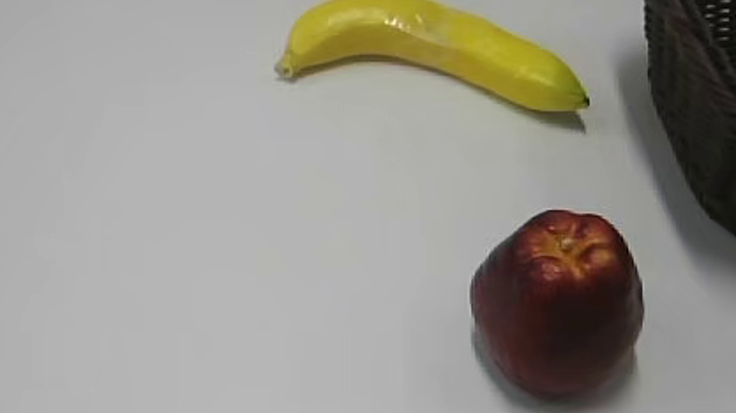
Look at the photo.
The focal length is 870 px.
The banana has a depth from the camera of 50.7 cm.
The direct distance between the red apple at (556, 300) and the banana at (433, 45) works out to 22.9 cm.
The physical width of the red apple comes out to 7.3 cm.
